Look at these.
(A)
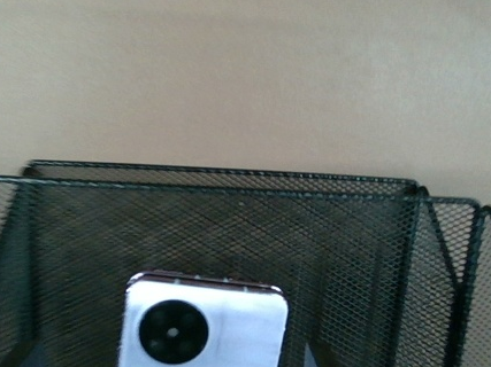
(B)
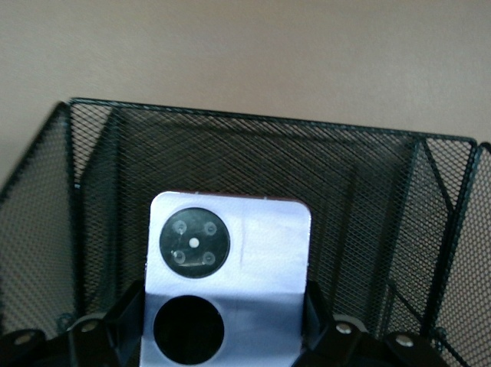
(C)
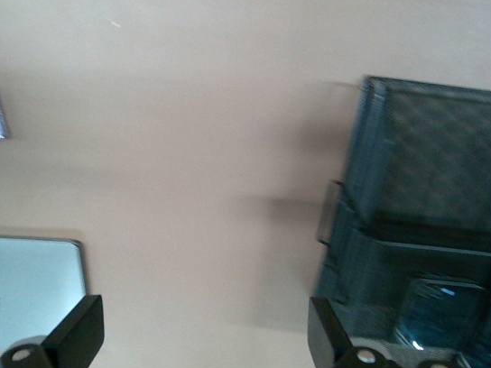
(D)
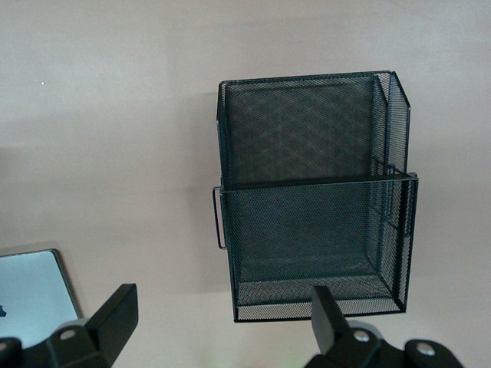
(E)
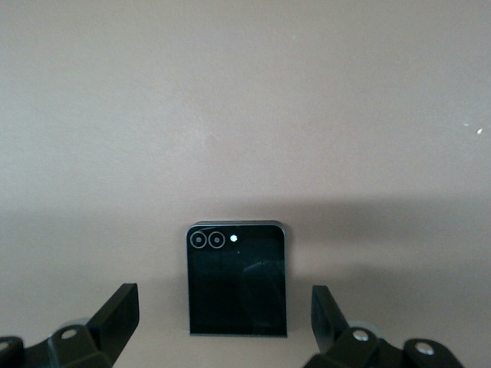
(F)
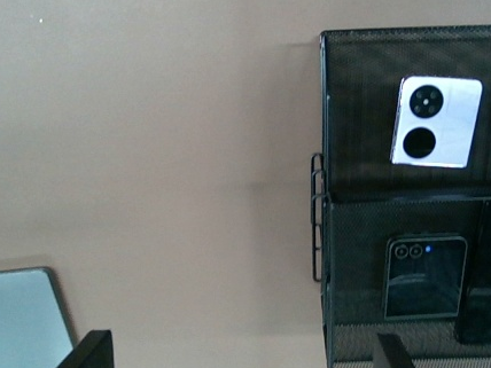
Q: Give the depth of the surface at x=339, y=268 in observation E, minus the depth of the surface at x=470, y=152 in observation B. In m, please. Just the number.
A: 0.038
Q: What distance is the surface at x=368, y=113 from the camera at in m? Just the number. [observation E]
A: 0.216
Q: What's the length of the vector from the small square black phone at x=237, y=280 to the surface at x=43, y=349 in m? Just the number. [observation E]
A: 0.133
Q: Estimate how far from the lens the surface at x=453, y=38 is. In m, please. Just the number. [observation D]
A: 0.459
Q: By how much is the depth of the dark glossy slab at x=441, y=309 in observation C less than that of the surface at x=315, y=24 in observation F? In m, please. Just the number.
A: 0.108
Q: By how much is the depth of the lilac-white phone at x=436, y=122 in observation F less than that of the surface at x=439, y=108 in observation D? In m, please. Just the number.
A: 0.081
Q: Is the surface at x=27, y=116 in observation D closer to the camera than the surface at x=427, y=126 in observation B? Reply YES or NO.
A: NO
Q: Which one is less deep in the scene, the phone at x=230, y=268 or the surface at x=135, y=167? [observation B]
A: phone at x=230, y=268
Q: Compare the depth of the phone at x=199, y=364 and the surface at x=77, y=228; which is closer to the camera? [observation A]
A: phone at x=199, y=364
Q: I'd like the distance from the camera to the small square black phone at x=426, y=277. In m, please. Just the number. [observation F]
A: 0.398
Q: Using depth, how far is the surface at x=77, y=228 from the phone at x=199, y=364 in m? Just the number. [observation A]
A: 0.116
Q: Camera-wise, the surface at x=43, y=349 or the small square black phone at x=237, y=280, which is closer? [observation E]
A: surface at x=43, y=349
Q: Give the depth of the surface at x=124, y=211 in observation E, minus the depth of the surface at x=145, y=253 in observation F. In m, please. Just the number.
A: -0.334
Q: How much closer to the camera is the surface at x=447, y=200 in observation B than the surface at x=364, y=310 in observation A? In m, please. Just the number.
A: 0.096
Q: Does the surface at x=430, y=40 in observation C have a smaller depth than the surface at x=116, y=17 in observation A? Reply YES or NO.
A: NO
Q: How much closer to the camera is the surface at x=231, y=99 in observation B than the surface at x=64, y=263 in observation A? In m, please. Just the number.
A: 0.035
